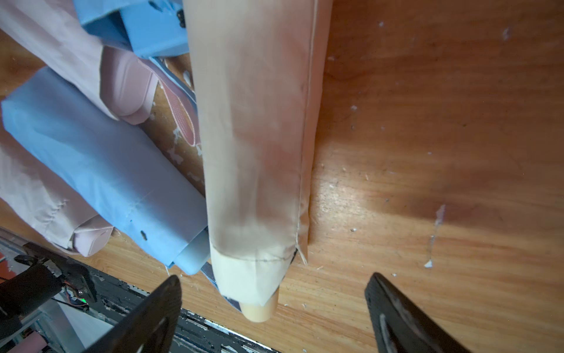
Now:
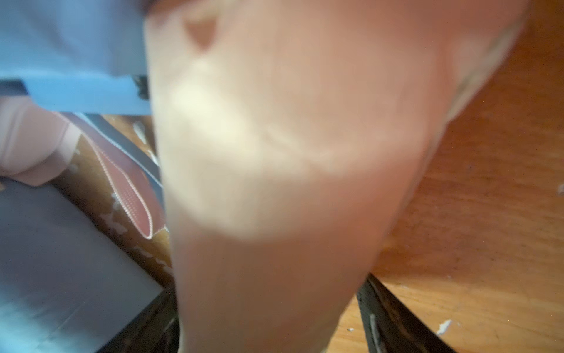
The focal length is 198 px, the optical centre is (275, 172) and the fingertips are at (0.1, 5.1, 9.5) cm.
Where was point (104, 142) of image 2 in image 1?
[167, 80]
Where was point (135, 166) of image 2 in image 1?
[184, 94]
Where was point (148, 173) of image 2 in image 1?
[192, 100]
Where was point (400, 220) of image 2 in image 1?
[370, 103]
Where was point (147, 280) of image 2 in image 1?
[198, 195]
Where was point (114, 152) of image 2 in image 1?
[172, 86]
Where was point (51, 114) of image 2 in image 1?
[142, 67]
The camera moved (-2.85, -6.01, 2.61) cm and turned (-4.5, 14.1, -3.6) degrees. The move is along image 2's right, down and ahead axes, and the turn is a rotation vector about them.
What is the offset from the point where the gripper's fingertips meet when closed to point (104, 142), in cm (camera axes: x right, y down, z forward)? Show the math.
Same point in image 1: (167, 80)
Lens distortion: small, but non-square pixels can throw off triangulation
Estimated depth ~ 7.9 cm
Right of the camera = (x - centre x) * depth / focal length = (104 - 275) * 7.9 / 198 = -6.8 cm
Down from the camera = (y - centre y) * depth / focal length = (142 - 172) * 7.9 / 198 = -1.2 cm
Offset = (right, down, depth) - fingertips = (-6.8, -1.2, 7.9) - (0.1, 5.1, 9.5) = (-6.9, -6.3, -1.6) cm
Would closing now pinch that exact spot? no
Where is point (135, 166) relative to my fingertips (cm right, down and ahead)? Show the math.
Same point in image 1: (184, 94)
Lens distortion: small
With the camera's turn undone = (184, 94) rotated by (4.5, -14.1, 3.6) degrees = (117, 52)
Parallax in y = 52 - 166 = -114 px
Pixels from centre = 52 - 172 = -120 px
Depth = (focal length * move down - pixels from centre * move ahead) / parallax = (198 * (-6.01) - (-120) * 2.61) / (-114) = (-1189.98 - (-313.2)) / (-114) = -876.78 / (-114) = 7.7 cm
Right of the camera = (x - centre x) * depth / focal length = (135 - 275) * 7.7 / 198 = -5.4 cm
Down from the camera = (y - centre y) * depth / focal length = (166 - 172) * 7.7 / 198 = -0.2 cm
Offset = (right, down, depth) - fingertips = (-5.4, -0.2, 7.7) - (0.1, 5.1, 9.5) = (-5.5, -5.3, -1.8) cm
Would closing now pinch that exact spot? no
